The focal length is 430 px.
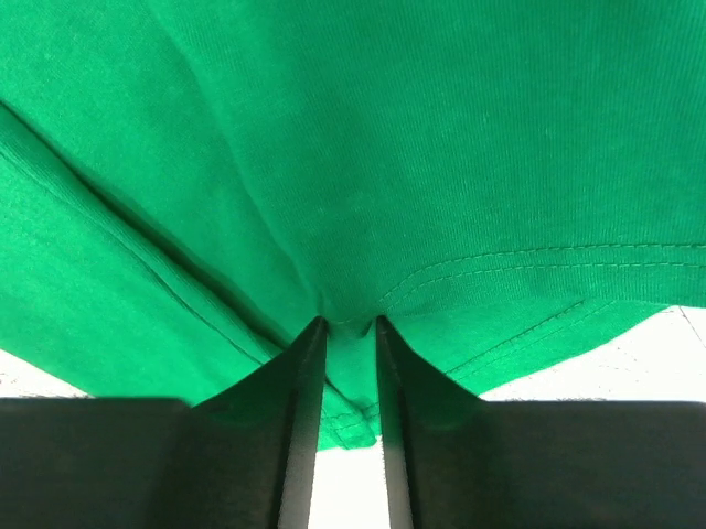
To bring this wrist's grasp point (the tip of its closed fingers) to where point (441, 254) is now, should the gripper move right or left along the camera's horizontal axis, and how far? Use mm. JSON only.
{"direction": "right", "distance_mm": 27}

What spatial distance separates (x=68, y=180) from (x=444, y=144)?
10.5 centimetres

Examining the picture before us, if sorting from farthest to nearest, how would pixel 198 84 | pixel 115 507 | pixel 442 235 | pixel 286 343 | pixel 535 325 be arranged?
pixel 286 343
pixel 535 325
pixel 442 235
pixel 198 84
pixel 115 507

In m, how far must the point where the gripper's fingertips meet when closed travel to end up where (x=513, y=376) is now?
0.067

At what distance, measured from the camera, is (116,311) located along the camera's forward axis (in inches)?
6.41

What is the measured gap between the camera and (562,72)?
90mm

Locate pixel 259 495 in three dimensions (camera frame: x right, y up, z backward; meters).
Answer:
(-0.013, -0.032, -0.060)

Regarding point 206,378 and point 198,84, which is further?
point 206,378

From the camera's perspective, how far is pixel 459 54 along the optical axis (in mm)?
91

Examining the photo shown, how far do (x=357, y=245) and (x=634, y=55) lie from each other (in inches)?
3.04

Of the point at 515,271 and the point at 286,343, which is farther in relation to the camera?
the point at 286,343

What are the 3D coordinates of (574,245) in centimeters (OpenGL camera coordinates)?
(6.0, 0.7, -11.8)

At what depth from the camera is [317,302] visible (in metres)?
0.145

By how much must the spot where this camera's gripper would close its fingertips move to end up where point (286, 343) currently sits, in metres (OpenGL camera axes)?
(-0.024, -0.009, -0.017)

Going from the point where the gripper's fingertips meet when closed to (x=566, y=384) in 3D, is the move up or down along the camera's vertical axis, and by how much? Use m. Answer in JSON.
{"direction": "down", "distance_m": 0.025}

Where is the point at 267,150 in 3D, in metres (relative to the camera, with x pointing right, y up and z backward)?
(-0.022, 0.030, -0.109)

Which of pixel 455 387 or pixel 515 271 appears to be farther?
pixel 515 271

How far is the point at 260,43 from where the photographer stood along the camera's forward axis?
9.2cm

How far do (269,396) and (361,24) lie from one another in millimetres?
76

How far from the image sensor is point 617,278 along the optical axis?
0.390 ft

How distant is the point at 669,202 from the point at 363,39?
8.2 centimetres

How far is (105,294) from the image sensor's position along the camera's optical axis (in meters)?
0.157

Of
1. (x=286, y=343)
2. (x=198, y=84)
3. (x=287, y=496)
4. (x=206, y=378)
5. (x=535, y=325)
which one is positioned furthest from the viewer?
(x=206, y=378)

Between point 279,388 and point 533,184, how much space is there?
79mm

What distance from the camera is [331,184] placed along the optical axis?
11.5 cm

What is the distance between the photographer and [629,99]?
0.301 ft

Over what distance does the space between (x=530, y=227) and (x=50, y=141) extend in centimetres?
13.3
